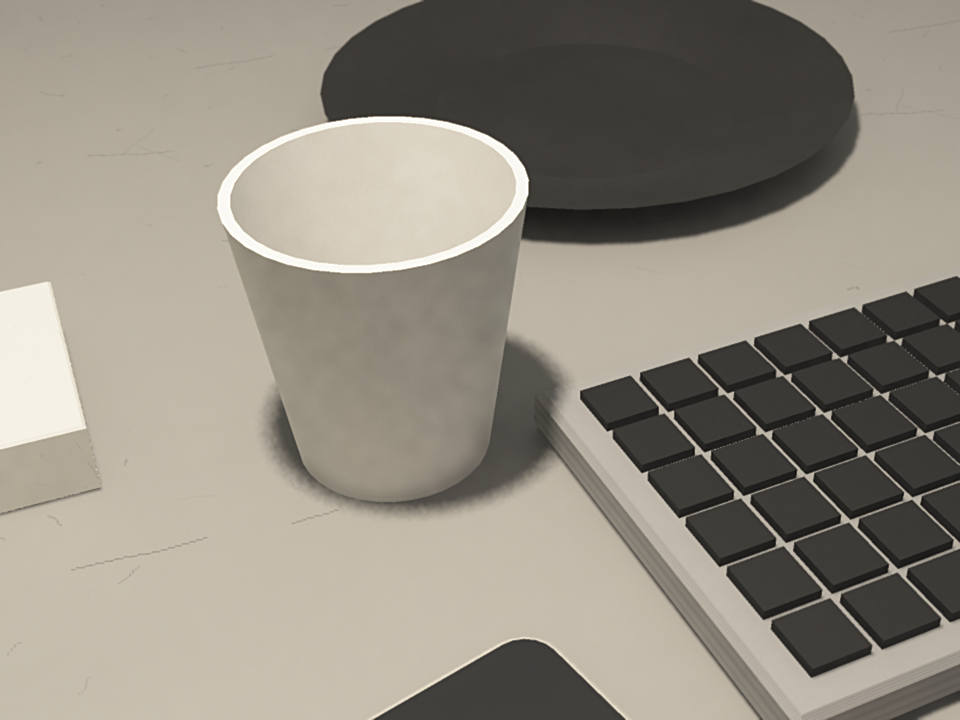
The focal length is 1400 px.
the cup width, estimated	68 millimetres
the cup or the plate nearer camera	The cup
the cup overall length	102 millimetres
